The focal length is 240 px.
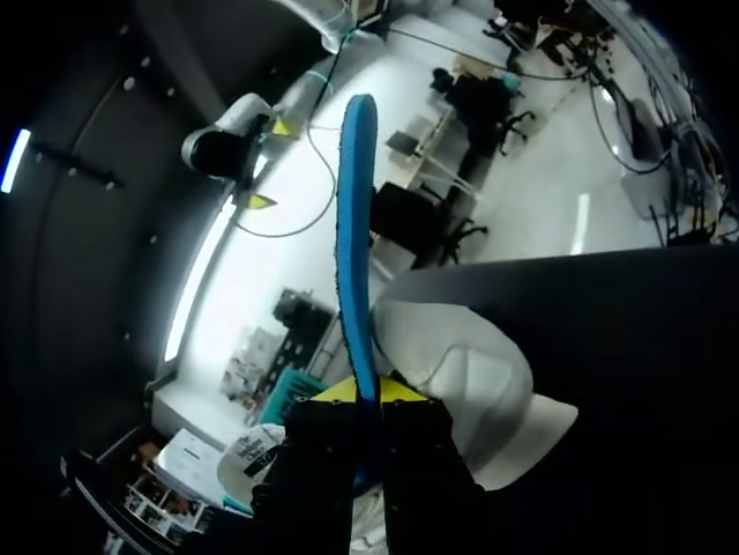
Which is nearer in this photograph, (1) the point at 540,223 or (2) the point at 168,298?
(1) the point at 540,223

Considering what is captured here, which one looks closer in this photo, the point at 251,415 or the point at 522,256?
the point at 522,256

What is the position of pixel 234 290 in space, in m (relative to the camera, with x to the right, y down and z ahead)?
(-1.807, 0.082, 2.867)

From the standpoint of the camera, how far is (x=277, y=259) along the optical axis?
2.91m

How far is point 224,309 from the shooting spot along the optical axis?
2.86m

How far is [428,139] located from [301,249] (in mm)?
2205

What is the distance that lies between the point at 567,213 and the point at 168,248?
3.99 m

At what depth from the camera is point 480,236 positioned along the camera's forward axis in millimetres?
1948

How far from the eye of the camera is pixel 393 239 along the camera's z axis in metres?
2.03

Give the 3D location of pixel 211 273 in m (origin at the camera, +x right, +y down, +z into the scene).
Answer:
(-2.201, -0.154, 2.843)

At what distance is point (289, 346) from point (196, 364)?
1.80m

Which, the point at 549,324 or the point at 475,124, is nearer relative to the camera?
the point at 549,324

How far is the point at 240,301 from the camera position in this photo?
113.05 inches

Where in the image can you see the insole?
[359,231]

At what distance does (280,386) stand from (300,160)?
3.19m

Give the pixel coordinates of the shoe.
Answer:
(468, 383)

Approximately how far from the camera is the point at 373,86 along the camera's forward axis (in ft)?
9.80

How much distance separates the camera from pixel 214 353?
2.84 metres

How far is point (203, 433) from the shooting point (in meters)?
2.26
